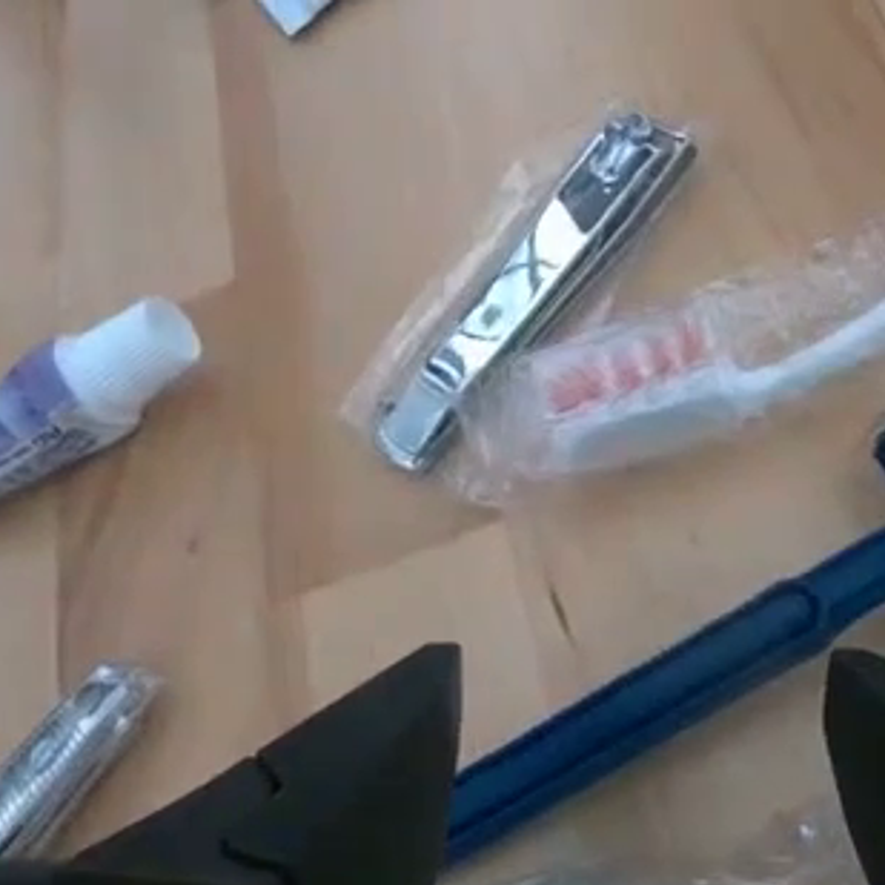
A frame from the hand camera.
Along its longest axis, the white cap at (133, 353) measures 1.0 inches.
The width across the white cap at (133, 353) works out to 0.7 inches.
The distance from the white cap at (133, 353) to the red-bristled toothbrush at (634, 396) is 3.9 inches.
